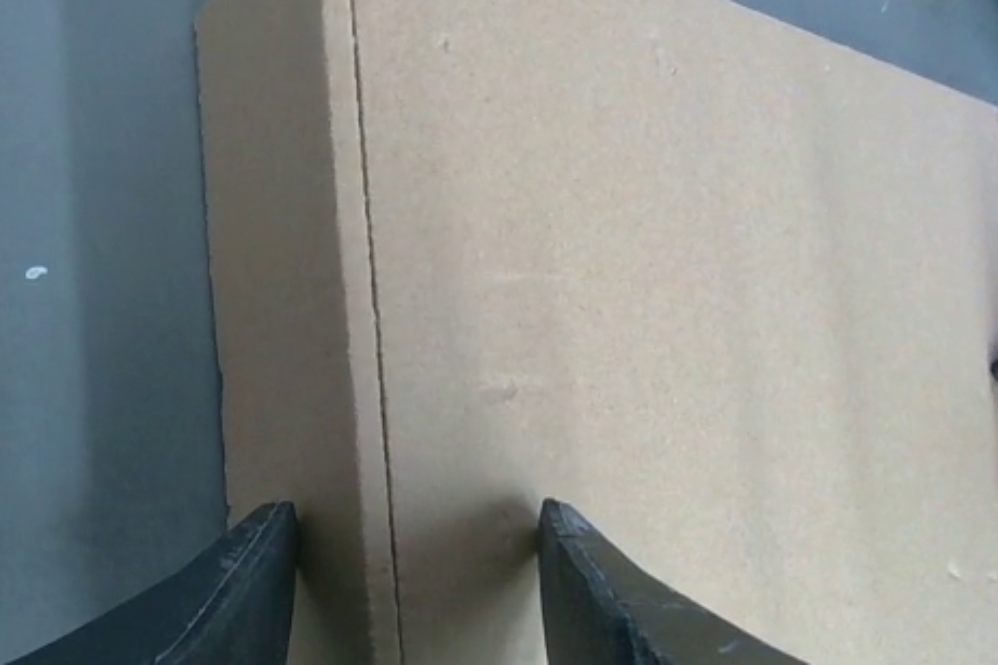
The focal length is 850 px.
**Find the depth of the box at (573, 229). Use mm. Leave out the unit.**
161

**Is the closest approach of the TCP's axis to the box at (573, 229) within 19mm? Write 1 for yes and 0 for no.**
0

